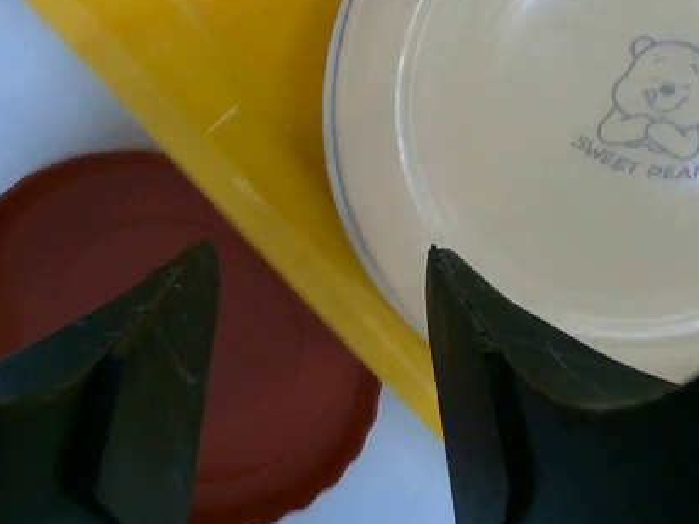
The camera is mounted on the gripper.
(1) Is a small leftward camera yaw a good way to centre the small dark red round plate at (80,229)?
Solution: yes
(2) Which side edge of the image is the small dark red round plate at (80,229) close to, left or right?
Solution: left
